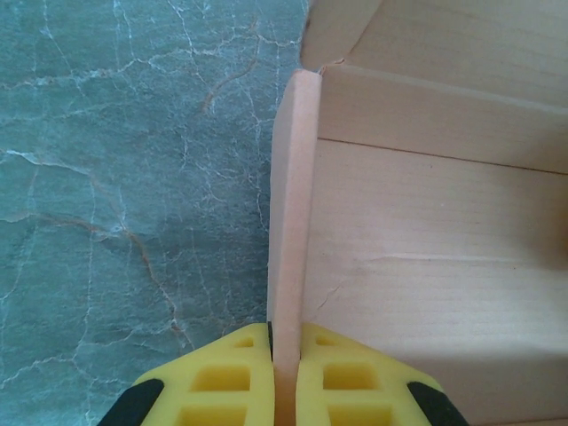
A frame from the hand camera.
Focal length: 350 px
distance from camera to pixel (124, 339)?
=> 11.2 cm
distance from camera to pixel (501, 223)?
=> 14.4 cm
distance from camera to pixel (267, 102)?
=> 13.4 cm
distance from camera to pixel (98, 50)?
=> 11.9 cm
